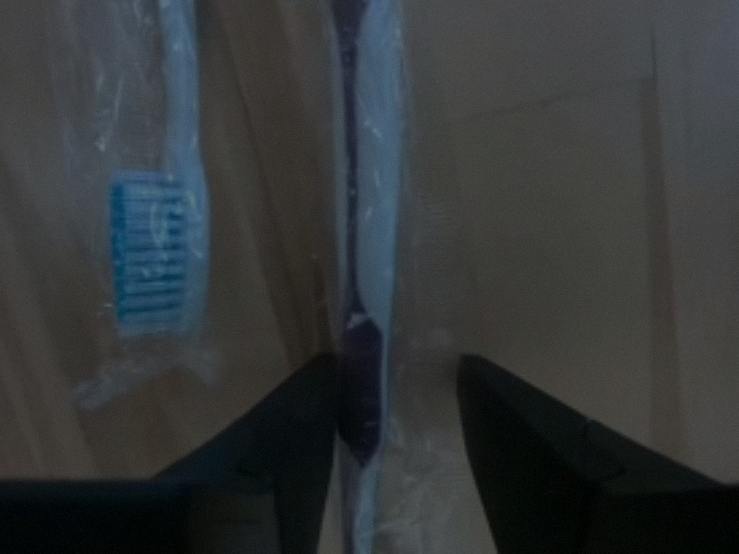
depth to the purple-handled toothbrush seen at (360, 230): 11 cm
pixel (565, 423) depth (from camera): 7 cm
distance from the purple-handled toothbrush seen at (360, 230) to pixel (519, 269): 4 cm
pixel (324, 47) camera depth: 10 cm
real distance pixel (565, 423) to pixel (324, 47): 8 cm
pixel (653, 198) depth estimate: 12 cm
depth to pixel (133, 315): 10 cm
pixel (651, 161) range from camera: 12 cm
